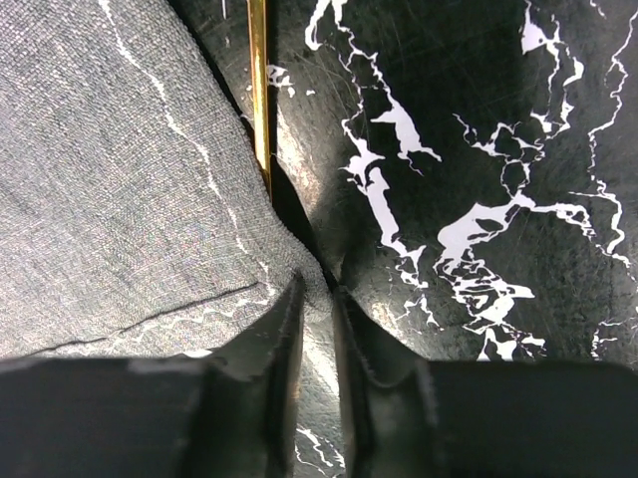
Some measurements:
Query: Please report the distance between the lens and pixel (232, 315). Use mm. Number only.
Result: 167
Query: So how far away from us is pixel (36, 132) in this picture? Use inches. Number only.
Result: 5.3
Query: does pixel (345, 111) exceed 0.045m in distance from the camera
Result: Yes
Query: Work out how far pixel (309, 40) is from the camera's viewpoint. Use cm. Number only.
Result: 10.1
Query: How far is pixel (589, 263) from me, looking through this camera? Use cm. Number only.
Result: 12.3
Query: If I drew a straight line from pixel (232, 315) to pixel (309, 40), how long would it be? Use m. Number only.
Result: 0.112
